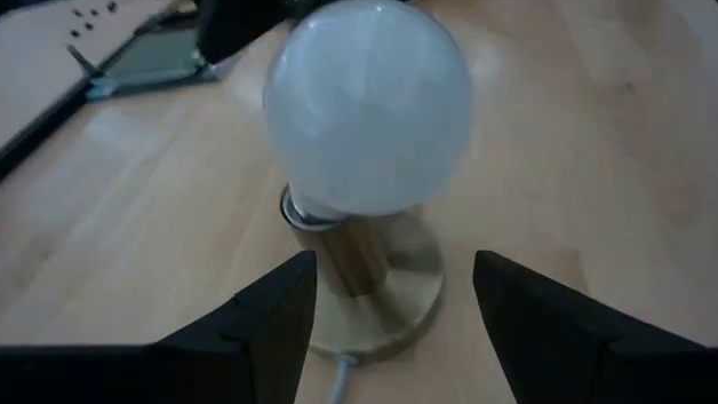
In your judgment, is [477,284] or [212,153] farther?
[212,153]

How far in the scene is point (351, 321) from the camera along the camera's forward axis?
0.202 metres

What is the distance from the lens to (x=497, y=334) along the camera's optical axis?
0.297ft

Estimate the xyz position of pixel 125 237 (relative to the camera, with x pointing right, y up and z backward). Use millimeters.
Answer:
(-188, -29, -296)

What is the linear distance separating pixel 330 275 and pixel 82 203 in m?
0.290

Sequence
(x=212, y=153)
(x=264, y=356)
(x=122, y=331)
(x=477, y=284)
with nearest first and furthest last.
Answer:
(x=264, y=356)
(x=477, y=284)
(x=122, y=331)
(x=212, y=153)

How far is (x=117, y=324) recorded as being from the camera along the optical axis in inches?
9.44

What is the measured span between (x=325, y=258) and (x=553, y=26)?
34.0cm

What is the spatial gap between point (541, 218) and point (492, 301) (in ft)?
0.486

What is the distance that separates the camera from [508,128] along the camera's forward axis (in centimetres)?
27.8

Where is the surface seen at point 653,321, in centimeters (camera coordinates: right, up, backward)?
(13.7, -5.5, -16.9)

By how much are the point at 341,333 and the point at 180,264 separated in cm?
13.6

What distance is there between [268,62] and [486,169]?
318mm

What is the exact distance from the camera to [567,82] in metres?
0.298

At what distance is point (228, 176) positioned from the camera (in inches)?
12.54

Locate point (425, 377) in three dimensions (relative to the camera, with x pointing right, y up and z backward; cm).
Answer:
(3.2, -8.4, -17.6)

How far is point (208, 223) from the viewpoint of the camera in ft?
0.931

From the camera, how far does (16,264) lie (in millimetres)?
305

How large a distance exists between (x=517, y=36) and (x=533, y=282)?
0.355 meters

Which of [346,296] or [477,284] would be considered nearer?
[477,284]

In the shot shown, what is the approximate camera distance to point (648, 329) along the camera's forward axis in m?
0.062

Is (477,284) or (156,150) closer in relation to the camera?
(477,284)

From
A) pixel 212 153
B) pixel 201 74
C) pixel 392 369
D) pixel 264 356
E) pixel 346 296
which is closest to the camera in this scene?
pixel 264 356
